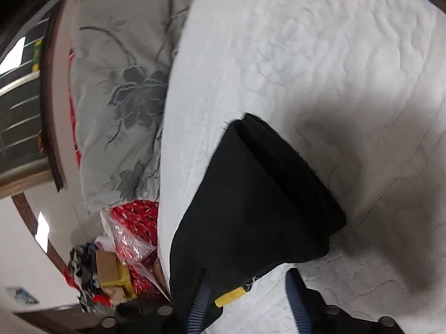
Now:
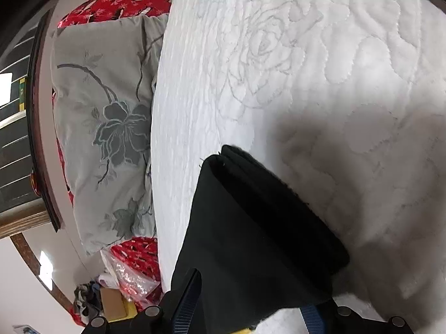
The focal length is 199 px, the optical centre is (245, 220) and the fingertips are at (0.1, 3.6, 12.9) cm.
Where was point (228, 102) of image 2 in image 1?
[253, 76]
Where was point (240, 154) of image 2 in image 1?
[260, 122]
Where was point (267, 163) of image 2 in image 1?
[283, 133]
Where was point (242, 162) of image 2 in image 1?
[262, 129]
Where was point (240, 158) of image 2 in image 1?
[260, 125]
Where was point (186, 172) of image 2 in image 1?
[201, 137]
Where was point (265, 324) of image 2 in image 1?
[259, 285]
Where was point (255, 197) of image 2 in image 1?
[269, 160]
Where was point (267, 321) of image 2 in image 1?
[262, 282]
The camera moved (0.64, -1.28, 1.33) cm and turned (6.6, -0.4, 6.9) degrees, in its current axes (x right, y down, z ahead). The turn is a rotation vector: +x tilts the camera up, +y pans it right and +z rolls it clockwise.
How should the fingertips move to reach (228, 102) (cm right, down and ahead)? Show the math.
Match in image 1: (253, 76)
Lens distortion: noticeable, but triangulation still works here
With the camera's turn undone = (253, 76) rotated by (-6.6, 0.4, -6.9) degrees = (239, 108)
Parallax in x = 239 - 228 = 11 px
Pixels from centre = 239 - 245 = -6 px
Depth = (focal length · move right - pixels from centre · move ahead) / parallax = (199 · 0.64 - (-6) · 1.33) / 11 = (127.36 - (-7.98)) / 11 = 135.34 / 11 = 12.3 cm
Right of the camera ≈ -1.2 cm
Down from the camera ≈ -8.5 cm
Offset = (right, down, depth) - fingertips = (-1.2, -8.5, 12.3) - (0.1, 3.6, 12.9) = (-1.3, -12.1, -0.6) cm
Would closing now pinch that exact spot? no
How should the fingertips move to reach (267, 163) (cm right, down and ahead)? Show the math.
Match in image 1: (283, 133)
Lens distortion: small
With the camera's turn undone = (283, 133) rotated by (-6.6, 0.4, -6.9) degrees = (274, 155)
Parallax in y = 155 - 163 = -8 px, too small to triangulate
Depth by eye ≈ 10.9 cm
Right of the camera ≈ 1.3 cm
Down from the camera ≈ -3.3 cm
Offset = (right, down, depth) - fingertips = (1.3, -3.3, 10.9) - (0.1, 3.6, 12.9) = (1.2, -6.9, -2.0) cm
Would closing now pinch that exact spot? no
